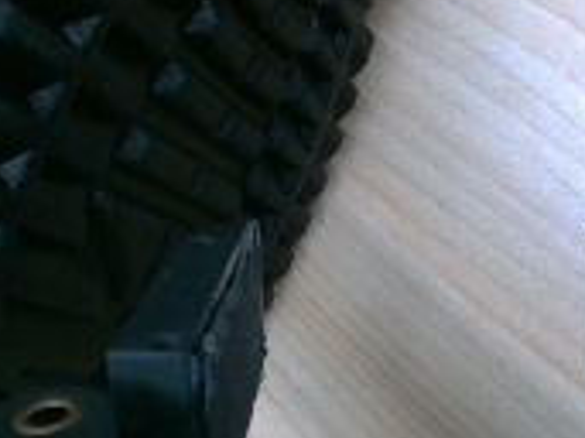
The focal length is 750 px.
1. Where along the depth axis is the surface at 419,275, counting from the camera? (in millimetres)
158 millimetres
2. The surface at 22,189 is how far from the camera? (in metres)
0.093 metres
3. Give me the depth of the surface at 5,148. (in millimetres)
90 millimetres
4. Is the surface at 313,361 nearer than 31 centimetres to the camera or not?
Yep
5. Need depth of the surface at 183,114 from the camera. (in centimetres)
11.4 centimetres
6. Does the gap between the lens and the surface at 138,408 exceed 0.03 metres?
Yep
